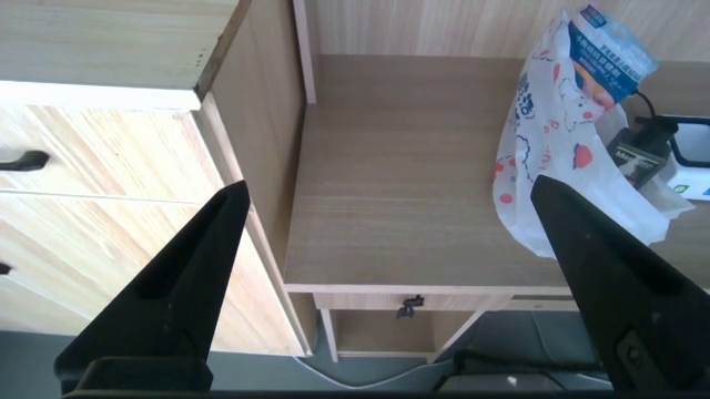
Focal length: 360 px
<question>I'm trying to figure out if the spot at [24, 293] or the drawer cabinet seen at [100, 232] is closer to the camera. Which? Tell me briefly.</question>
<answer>The drawer cabinet seen at [100, 232] is closer to the camera.</answer>
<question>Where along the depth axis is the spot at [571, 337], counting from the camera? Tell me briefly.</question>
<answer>The camera is 44.4 inches from the spot at [571, 337].</answer>
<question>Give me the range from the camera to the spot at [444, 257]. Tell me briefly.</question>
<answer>Approximately 18.9 inches.</answer>
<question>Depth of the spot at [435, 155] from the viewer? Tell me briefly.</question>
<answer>Estimated at 22.8 inches.</answer>
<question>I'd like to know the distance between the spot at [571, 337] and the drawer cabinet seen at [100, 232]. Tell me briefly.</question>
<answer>Straight line: 49.0 inches.</answer>
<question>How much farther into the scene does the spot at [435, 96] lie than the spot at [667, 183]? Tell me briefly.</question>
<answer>The gap is 5.6 inches.</answer>
